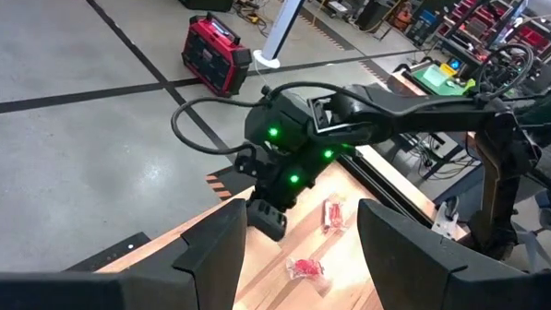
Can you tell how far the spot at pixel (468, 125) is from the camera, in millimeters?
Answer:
387 millimeters
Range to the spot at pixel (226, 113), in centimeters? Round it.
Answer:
217 centimeters
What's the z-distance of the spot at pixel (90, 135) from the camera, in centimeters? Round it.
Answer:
156 centimeters
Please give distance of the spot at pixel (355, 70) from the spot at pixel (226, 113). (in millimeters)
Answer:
2454 millimeters
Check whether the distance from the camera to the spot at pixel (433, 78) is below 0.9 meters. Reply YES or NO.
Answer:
NO
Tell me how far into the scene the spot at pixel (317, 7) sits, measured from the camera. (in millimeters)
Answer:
5227 millimeters
